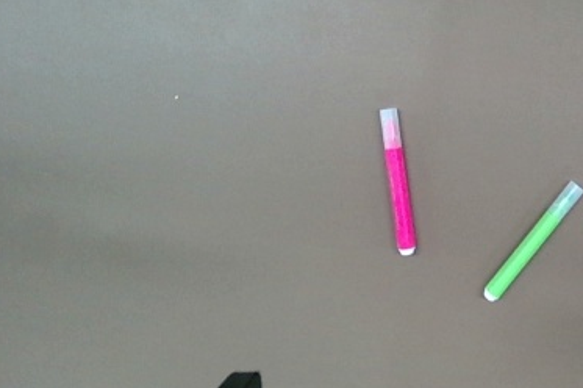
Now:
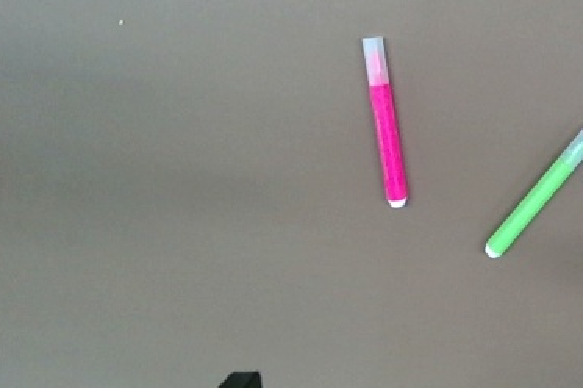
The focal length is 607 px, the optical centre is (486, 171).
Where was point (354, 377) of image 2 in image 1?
out of view
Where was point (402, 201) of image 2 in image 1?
[411, 249]
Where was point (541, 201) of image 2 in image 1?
[533, 248]
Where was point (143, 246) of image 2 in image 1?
[177, 293]
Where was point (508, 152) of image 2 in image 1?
[503, 206]
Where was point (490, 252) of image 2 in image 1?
[488, 296]
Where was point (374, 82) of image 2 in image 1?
[389, 146]
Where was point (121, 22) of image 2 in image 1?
[176, 97]
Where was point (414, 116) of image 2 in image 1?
[423, 175]
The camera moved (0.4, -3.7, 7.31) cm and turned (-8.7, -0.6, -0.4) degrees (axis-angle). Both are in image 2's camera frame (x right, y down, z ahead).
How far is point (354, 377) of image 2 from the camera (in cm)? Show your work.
Same point in image 1: out of view, so can't triangulate
Depth ≈ 53.7 cm
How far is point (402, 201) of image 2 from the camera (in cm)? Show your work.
Same point in image 1: (411, 249)
Lens distortion: small
Corrected for the turn = (411, 249) rotated by (8.7, 0.6, 0.4) degrees = (418, 156)
Shift in y = 156 - 201 = -45 px
Pixels from centre = 156 - 171 = -15 px
Depth = (focal length * move down - pixels from centre * move ahead) / shift = (607 * (-3.7) - (-15) * 7.31) / (-45) = (-2245.9 - (-109.65)) / (-45) = -2136.25 / (-45) = 47.5 cm
